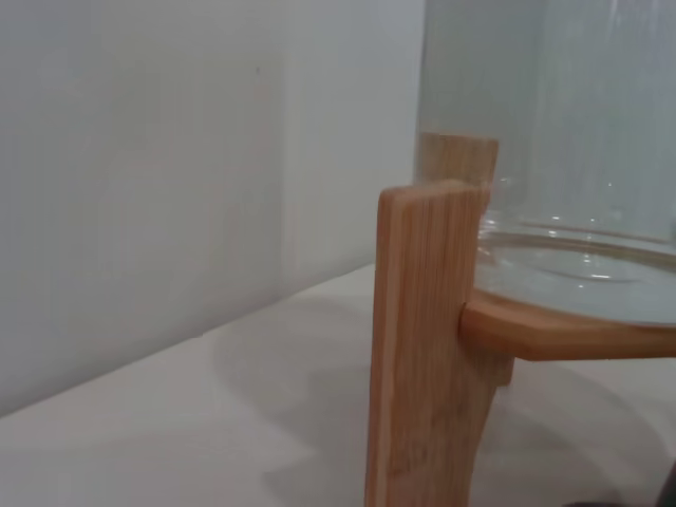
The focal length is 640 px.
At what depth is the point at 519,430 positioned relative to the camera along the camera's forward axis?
0.352 metres

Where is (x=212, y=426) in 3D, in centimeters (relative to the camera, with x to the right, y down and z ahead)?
(-6.3, 9.0, 34.4)

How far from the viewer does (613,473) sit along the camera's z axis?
321mm

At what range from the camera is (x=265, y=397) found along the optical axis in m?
0.369

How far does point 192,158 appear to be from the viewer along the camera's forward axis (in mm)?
395

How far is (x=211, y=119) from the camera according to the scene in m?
0.398

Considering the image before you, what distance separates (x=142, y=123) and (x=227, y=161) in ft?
0.229

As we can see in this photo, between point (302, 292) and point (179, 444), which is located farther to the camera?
point (302, 292)

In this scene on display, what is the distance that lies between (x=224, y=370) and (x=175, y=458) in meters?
0.082

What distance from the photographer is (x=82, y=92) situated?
1.081 ft

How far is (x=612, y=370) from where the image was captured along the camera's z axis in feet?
1.373

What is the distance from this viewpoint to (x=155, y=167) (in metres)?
0.376

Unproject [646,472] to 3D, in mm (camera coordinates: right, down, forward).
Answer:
(157, 108, 323)

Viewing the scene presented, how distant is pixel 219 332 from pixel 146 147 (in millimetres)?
137

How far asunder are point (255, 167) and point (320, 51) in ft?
0.314

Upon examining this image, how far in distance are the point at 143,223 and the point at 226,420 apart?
0.126 metres

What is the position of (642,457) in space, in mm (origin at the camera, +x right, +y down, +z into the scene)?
(160, 104, 334)

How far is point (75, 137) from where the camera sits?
33.4 centimetres

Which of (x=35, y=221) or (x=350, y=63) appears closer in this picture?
(x=35, y=221)

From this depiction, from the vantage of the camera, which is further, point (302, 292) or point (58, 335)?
point (302, 292)

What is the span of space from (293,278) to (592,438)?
0.800ft
